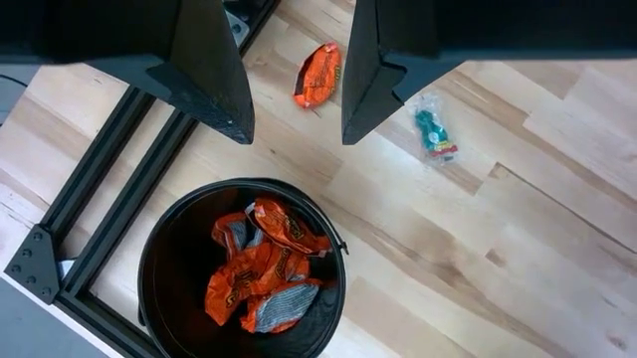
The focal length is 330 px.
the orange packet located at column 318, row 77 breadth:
0.039 m
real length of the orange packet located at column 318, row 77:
0.070 m
